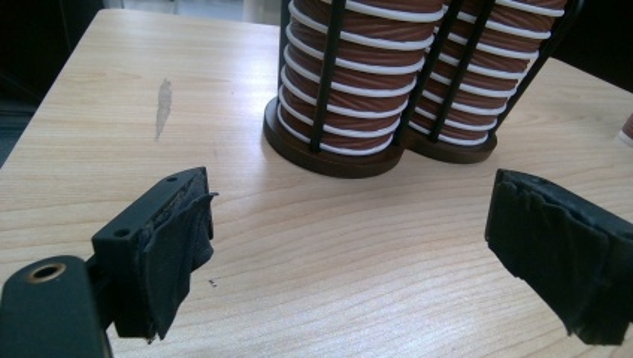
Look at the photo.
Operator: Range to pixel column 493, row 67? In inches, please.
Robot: 8.5 inches
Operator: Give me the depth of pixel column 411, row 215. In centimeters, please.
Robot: 19.7 centimeters
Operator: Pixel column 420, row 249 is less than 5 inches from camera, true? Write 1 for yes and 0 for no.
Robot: 0
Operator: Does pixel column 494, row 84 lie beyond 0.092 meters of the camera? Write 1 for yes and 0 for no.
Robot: 1
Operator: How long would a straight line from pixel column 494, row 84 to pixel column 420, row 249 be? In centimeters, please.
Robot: 13.4 centimeters
